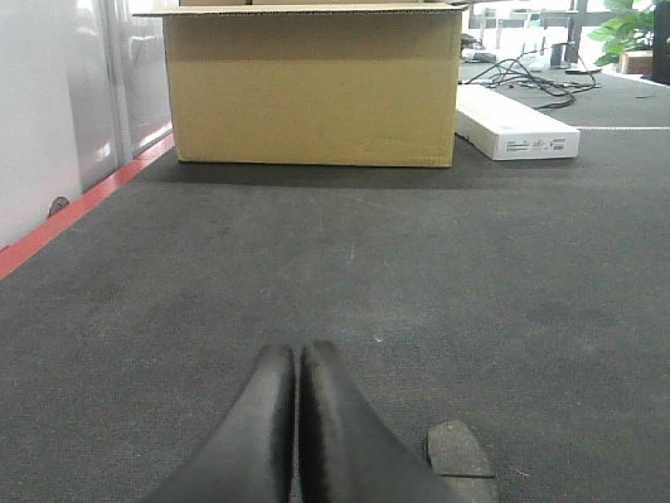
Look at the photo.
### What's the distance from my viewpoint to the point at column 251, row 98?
Roughly 96.1 centimeters

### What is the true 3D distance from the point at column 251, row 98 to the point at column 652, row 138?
Roughly 75.9 centimeters

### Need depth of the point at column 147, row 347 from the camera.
Roughly 48.4 centimeters

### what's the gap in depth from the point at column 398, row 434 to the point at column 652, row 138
Roughly 80.4 centimeters

